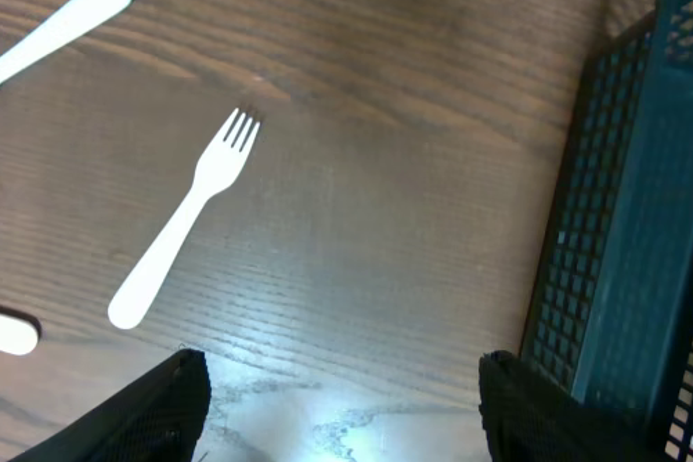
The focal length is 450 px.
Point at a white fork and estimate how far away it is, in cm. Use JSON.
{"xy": [222, 159], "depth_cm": 29.1}
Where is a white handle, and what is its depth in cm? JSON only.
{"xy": [136, 295], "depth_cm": 29.4}
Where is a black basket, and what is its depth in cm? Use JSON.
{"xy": [649, 339], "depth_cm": 30.8}
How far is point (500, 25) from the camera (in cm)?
29.8
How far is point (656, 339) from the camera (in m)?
0.31
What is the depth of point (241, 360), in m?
0.30
